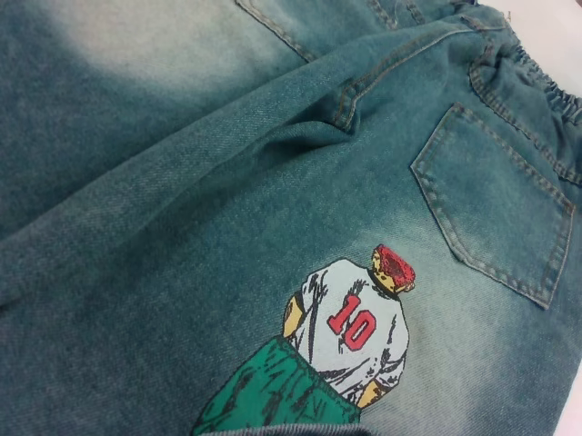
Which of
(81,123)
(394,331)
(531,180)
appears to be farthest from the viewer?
(531,180)

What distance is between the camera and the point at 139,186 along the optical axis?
194 millimetres

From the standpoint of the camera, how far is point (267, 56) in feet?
1.045

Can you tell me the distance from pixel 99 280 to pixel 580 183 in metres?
0.384

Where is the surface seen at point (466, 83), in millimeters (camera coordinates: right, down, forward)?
(140, -107, 431)

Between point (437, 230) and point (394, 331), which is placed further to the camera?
point (437, 230)

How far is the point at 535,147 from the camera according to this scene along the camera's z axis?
1.415ft

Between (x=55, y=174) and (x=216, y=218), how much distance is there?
0.211 feet

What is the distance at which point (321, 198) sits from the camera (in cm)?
27.8

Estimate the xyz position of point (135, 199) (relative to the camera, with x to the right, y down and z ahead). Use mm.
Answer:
(-52, -8, 191)

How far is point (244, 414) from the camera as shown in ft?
0.658

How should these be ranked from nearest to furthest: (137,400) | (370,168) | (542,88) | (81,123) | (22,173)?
1. (137,400)
2. (22,173)
3. (81,123)
4. (370,168)
5. (542,88)

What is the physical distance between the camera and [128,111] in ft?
0.805

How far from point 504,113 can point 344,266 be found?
0.252 meters

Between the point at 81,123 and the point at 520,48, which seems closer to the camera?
the point at 81,123

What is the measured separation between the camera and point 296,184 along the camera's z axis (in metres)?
0.264

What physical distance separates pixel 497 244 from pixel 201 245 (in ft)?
0.650

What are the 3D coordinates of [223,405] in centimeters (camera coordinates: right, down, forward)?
(-2.2, 6.6, 19.8)

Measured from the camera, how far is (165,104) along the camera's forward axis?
0.851 ft

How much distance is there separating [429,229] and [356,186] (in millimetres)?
51

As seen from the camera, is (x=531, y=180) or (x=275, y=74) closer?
(x=275, y=74)

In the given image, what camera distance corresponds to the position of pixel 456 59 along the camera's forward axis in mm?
408

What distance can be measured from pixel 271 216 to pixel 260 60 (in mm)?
109
